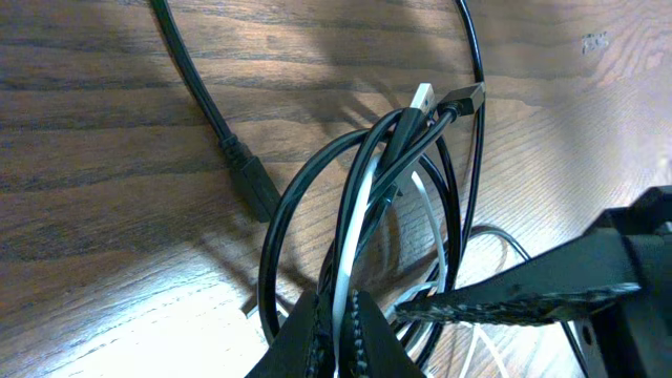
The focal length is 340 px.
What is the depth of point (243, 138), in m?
0.12
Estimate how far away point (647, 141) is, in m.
0.53
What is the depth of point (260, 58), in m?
0.12
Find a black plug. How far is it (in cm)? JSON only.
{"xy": [253, 183], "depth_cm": 11.7}
